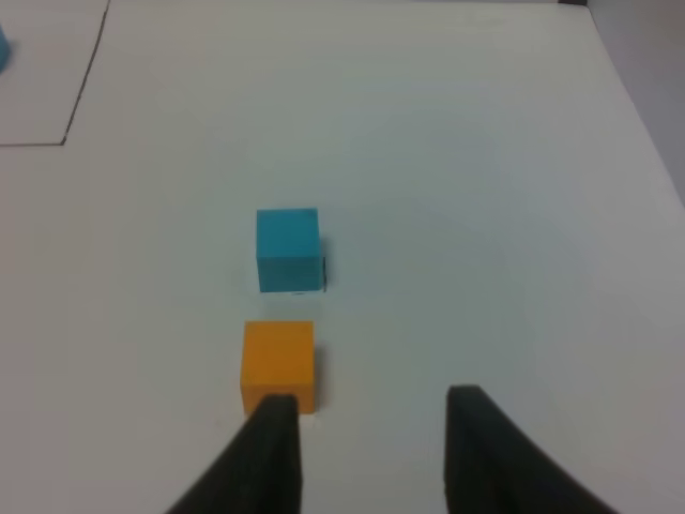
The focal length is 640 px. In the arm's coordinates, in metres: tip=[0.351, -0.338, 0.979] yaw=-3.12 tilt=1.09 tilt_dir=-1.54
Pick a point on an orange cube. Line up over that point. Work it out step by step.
Orange cube: pixel (279, 364)
Spot straight below the gripper: below the image
Offset right in the image ~ -0.043 m
Offset up in the image ~ 0.131 m
Image right, in the arm's axes = (cos(yaw), sin(yaw)) = (cos(-3.12), sin(-3.12)) = (-1.000, -0.022)
Image up, in the arm's axes = (-sin(yaw), cos(yaw)) = (0.022, -1.000)
Move = offset right * image right + offset up * image up = -0.043 * (-1.000, -0.022) + 0.131 * (0.022, -1.000) = (0.046, -0.130) m
Target = tip + move = (0.351, -0.338) + (0.046, -0.130) = (0.397, -0.468) m
Distance to move = sqrt(0.046**2 + (-0.130)**2) = 0.138 m
Lined up before the move (within 0.02 m)? 0.138 >= 0.02, so no
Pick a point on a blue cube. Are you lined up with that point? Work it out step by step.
Blue cube: pixel (289, 247)
Spot straight below the gripper: below the image
Offset right in the image ~ -0.040 m
Offset up in the image ~ 0.213 m
Image right, in the arm's axes = (cos(yaw), sin(yaw)) = (cos(-3.12), sin(-3.12)) = (-1.000, -0.022)
Image up, in the arm's axes = (-sin(yaw), cos(yaw)) = (0.022, -1.000)
Move = offset right * image right + offset up * image up = -0.040 * (-1.000, -0.022) + 0.213 * (0.022, -1.000) = (0.045, -0.212) m
Target = tip + move = (0.351, -0.338) + (0.045, -0.212) = (0.396, -0.550) m
Distance to move = sqrt(0.045**2 + (-0.212)**2) = 0.217 m
Lined up (within 0.02 m)? 0.217 >= 0.02, so no
